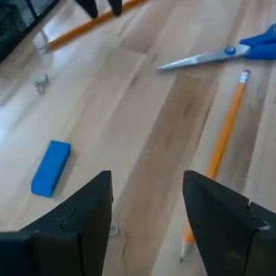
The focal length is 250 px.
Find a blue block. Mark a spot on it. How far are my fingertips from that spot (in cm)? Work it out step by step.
Where the fingertips would meet: at (152, 183), depth ≈ 11.0 cm
Blue block: at (50, 166), depth ≈ 22.0 cm
Forward = object depth - fingertip depth = 22.0 - 11.0 = 11.0 cm
Right of the fingertips ≈ -8.0 cm
Down from the fingertips ≈ 0.5 cm
Total distance = √(forward² + right² + down²) = √(11.0² + (-8.0)² + 0.5²) = 13.6 cm
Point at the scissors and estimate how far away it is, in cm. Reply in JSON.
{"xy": [274, 49], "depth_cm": 25.2}
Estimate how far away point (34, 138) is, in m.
0.243
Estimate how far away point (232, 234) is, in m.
0.067
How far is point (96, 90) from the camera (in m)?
0.266
